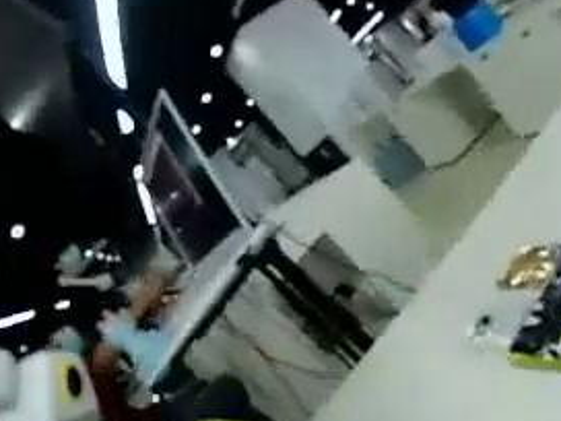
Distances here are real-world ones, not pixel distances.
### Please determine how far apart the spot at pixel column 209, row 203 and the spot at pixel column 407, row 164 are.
3.80 meters

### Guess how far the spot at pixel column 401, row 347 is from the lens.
0.45 meters

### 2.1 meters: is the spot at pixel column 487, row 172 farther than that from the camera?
Yes

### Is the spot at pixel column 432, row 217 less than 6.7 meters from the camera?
Yes

